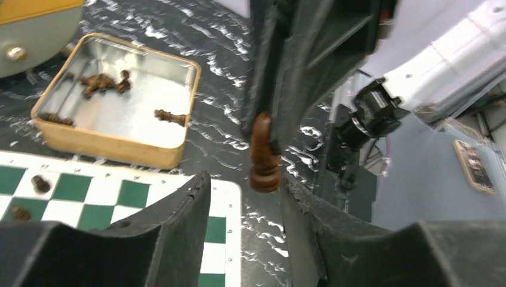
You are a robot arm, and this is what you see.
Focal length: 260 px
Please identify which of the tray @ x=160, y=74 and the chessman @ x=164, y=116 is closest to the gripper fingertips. The chessman
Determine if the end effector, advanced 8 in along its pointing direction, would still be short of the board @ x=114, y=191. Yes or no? No
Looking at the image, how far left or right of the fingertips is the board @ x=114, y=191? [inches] Left: 6.8 in
